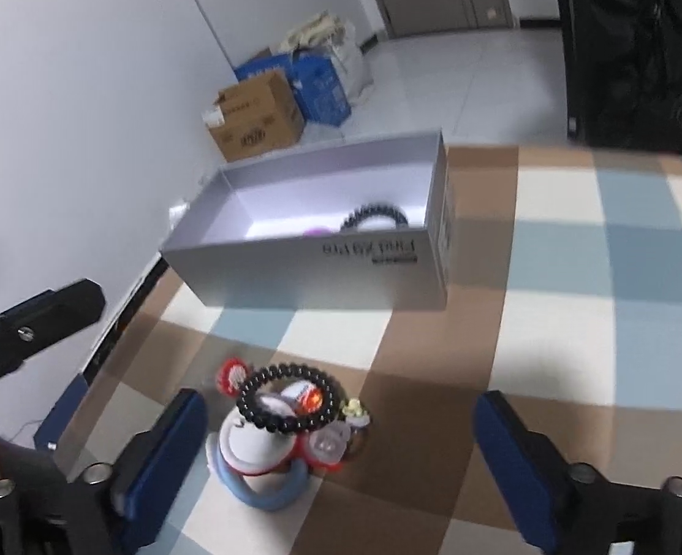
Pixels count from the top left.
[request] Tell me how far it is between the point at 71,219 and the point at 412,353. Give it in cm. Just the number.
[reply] 100.0
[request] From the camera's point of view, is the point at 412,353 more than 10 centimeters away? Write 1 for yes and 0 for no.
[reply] 1
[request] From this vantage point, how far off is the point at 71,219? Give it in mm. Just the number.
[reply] 814
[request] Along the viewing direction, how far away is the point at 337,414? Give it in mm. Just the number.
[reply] 172
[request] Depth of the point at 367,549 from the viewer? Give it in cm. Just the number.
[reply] 13.2
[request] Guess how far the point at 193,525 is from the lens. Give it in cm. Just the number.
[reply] 16.0
